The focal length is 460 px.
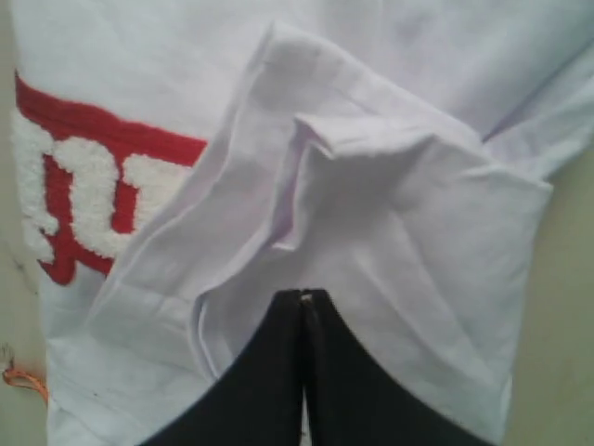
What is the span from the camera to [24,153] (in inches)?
8.23

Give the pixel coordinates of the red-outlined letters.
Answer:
[83, 204]

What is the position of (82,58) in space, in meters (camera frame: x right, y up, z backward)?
(-0.087, 0.059, -0.188)

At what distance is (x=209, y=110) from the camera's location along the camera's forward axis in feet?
0.596

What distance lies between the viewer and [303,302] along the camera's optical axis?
0.107 meters

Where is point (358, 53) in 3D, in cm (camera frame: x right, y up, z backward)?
(2.0, 4.7, -14.5)

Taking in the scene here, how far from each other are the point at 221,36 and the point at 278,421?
5.59 inches

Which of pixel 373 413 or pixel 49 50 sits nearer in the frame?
pixel 373 413

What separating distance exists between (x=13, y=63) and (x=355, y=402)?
0.201m

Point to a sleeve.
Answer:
(417, 231)

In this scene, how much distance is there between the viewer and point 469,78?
0.143 meters

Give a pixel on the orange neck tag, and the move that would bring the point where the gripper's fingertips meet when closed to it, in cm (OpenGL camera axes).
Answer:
[22,380], offset (-17.7, -8.3, -17.8)

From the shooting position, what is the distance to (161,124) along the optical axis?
19.0 cm

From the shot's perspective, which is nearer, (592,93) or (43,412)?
(592,93)

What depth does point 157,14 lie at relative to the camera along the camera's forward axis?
17.3cm

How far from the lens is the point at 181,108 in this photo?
185mm

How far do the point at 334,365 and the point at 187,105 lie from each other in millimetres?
133

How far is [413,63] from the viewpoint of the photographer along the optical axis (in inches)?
5.69

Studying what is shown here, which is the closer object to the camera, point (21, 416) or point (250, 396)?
point (250, 396)

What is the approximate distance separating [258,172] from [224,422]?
94mm
